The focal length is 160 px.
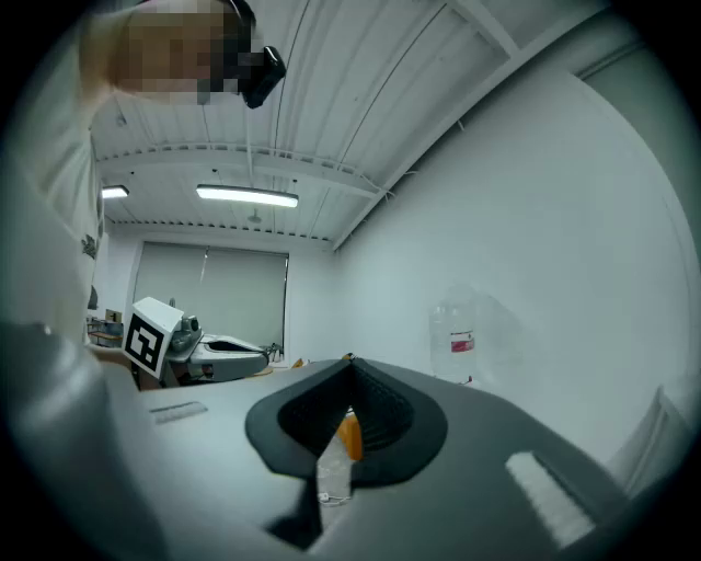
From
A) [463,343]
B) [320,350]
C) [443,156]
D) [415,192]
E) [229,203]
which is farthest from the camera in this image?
[320,350]

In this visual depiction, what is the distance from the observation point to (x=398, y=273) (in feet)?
5.916

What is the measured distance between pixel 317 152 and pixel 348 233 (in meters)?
1.556

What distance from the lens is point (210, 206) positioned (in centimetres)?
216.2

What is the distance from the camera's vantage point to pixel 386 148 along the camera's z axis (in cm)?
148.7

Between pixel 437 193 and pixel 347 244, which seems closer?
pixel 437 193

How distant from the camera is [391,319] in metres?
1.826

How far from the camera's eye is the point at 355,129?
1.283 meters

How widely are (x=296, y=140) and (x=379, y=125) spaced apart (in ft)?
2.718

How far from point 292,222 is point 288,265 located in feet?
2.870

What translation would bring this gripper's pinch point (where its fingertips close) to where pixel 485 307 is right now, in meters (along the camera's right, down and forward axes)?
(0.861, 0.144, 0.796)

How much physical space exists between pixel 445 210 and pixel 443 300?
2.814 ft

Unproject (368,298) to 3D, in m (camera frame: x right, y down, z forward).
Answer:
(0.217, 0.307, 2.340)

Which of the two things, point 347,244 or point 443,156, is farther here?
point 347,244

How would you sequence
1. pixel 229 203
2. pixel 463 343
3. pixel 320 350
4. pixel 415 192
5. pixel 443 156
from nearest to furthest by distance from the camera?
1. pixel 463 343
2. pixel 443 156
3. pixel 415 192
4. pixel 229 203
5. pixel 320 350

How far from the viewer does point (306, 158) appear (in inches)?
62.65

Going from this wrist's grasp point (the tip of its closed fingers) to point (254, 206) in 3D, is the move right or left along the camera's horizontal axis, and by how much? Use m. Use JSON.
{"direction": "left", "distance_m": 1.585}

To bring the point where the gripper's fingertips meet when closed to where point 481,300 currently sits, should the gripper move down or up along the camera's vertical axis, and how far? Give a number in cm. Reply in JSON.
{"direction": "down", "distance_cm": 10.4}

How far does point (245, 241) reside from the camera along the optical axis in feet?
10.087

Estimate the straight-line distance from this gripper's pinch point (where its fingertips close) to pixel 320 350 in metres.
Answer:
3.346

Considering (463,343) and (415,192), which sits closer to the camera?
(463,343)

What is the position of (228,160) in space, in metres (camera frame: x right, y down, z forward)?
(-1.319, -1.231, 1.302)

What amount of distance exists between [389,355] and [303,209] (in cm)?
246.4

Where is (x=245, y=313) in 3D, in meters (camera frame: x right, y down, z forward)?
(-2.152, 0.743, 2.971)

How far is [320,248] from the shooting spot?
361.5cm

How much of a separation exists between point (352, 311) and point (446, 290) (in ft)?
5.893

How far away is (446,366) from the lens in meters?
0.780
